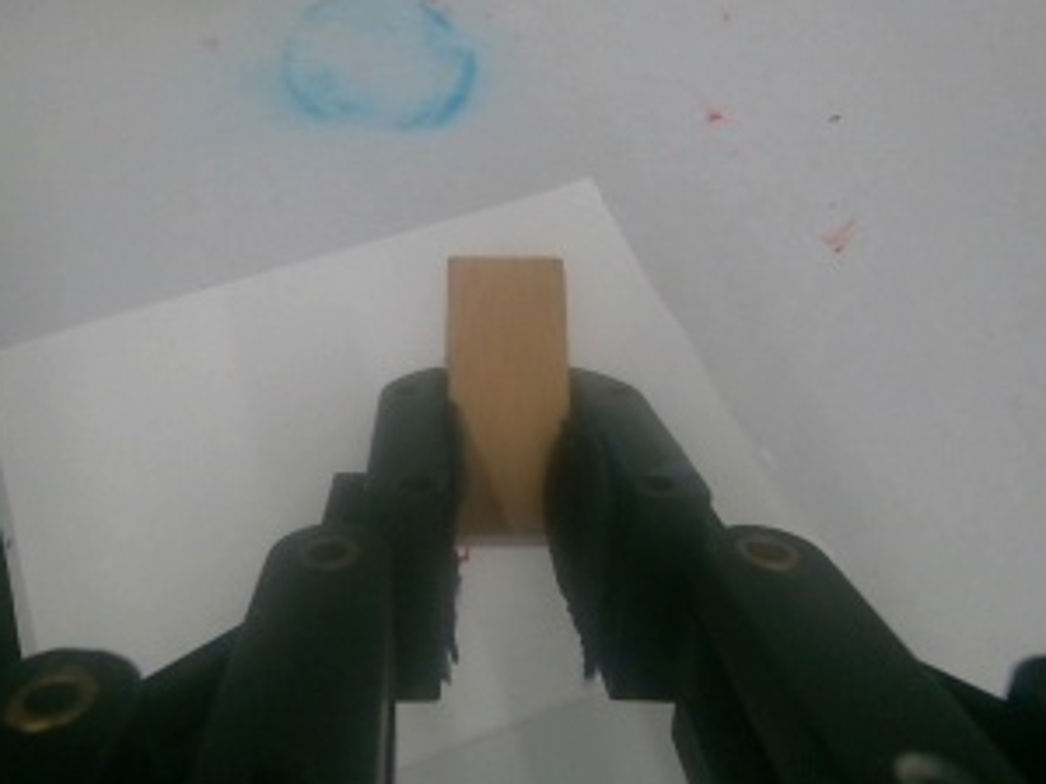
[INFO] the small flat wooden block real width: 0.6 in
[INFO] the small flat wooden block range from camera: 3.8 in
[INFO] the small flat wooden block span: 1.4 in
